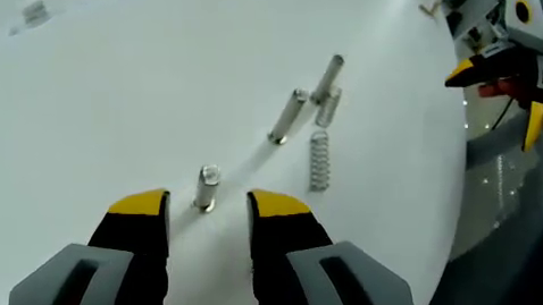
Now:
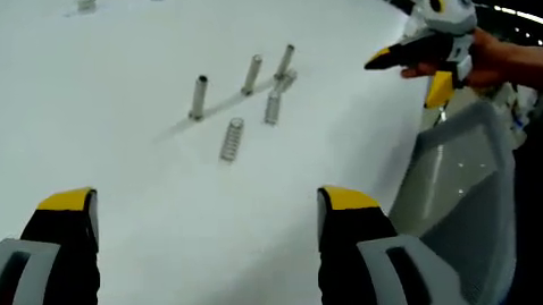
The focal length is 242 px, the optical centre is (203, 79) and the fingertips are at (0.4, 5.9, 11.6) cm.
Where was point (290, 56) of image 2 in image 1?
[335, 71]
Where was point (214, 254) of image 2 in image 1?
out of view
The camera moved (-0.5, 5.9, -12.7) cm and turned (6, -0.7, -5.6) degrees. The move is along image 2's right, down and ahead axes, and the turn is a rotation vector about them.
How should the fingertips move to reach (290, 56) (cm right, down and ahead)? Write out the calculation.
In image 1: (335, 71)
Lens distortion: large, but it mostly cancels out here
With the camera's turn undone = (335, 71) rotated by (-6, 0.7, 5.6) degrees = (338, 110)
Shift in y = 110 - 56 = 54 px
Pixels from centre = 110 - 79 = 31 px
Depth = (focal length * move down - pixels from centre * move ahead) / shift = (242 * 5.9 - 31 * (-12.7)) / 54 = (1427.8 - (-393.7)) / 54 = 1821.5 / 54 = 33.7 cm
Right of the camera: about 12.7 cm
Down from the camera: about -3.4 cm
From the fingertips = (right, down, depth) - fingertips = (12.7, -3.4, 33.7) - (0.4, 5.9, 11.6) = (12.3, -9.3, 22.1) cm
Would the fingertips close on that exact spot? no
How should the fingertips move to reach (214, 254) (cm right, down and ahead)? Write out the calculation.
In image 1: out of view, so can't triangulate
Depth: about 15.9 cm
Right of the camera: about 0.9 cm
Down from the camera: about 14.3 cm
From the fingertips = (right, down, depth) - fingertips = (0.9, 14.3, 15.9) - (0.4, 5.9, 11.6) = (0.5, 8.4, 4.3) cm
Would the fingertips close on that exact spot? no
